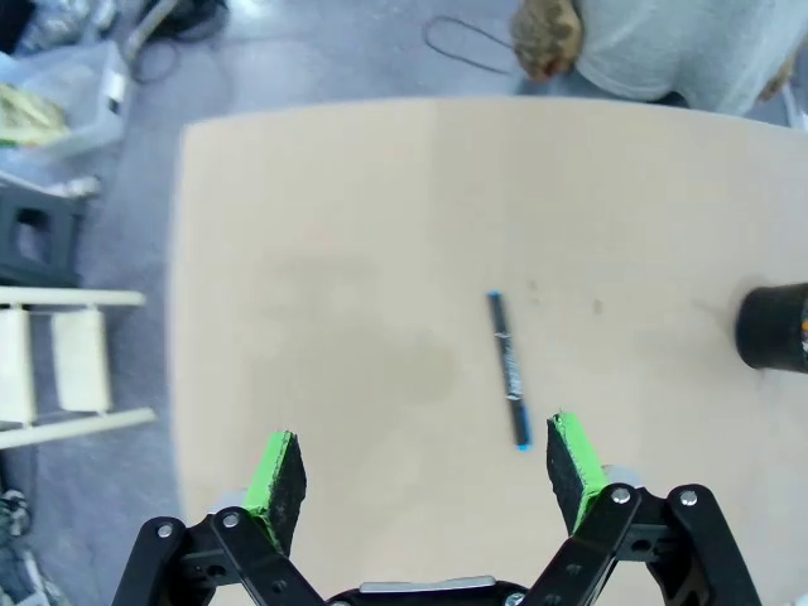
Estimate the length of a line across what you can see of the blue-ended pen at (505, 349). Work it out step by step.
Real size ≈ 13.2 cm
Endpoints: (494, 291), (525, 449)
Apparent size = √((525 − 494)² + (449 − 291)²) = 161 px
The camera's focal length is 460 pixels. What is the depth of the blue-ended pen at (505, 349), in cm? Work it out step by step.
Distance = focal length × real size ÷ apparent size = 460 × 13.2 ÷ 161 = 37.7 cm
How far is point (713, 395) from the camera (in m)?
0.348
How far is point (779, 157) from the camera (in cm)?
34.7
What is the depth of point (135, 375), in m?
1.297
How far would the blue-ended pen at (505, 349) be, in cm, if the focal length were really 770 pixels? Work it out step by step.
Distance = focal length × real size ÷ apparent size = 770 × 13.2 ÷ 161 = 63.1 cm
